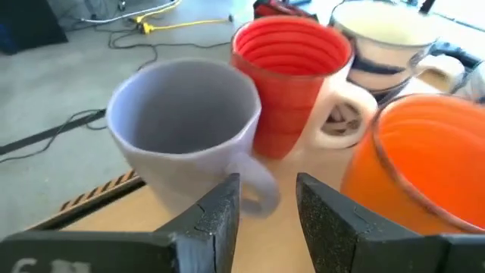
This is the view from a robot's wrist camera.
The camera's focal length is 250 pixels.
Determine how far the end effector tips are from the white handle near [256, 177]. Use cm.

Something like 1.7 cm.

